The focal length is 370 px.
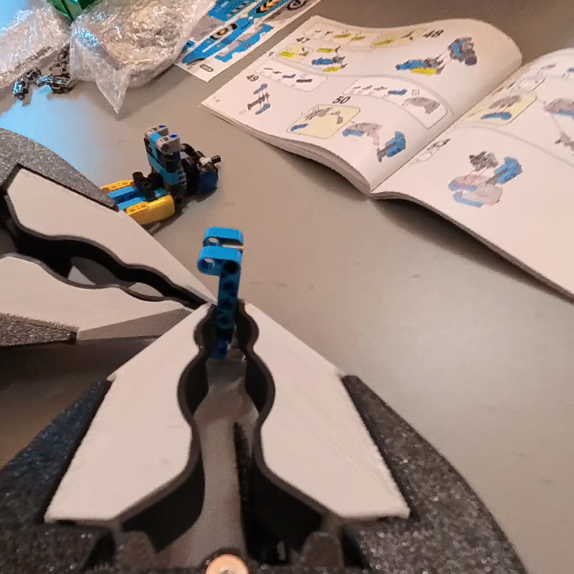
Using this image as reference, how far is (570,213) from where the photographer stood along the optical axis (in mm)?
199

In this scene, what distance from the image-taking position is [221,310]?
13.9 cm

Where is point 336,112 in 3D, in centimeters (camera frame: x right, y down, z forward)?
(2.7, -10.8, 26.3)

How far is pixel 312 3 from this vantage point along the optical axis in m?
0.39

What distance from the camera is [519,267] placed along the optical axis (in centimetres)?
19.1

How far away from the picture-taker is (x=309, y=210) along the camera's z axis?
9.48 inches

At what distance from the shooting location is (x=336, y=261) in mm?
215

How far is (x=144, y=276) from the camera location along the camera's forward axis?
158 millimetres

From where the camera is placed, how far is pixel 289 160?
271 mm

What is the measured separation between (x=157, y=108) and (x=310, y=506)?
0.37 metres

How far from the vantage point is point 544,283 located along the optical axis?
0.19 meters

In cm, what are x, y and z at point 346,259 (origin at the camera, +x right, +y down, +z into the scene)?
(3.0, -1.2, 21.4)

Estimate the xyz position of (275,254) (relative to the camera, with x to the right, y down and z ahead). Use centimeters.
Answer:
(-1.0, -1.7, 22.5)
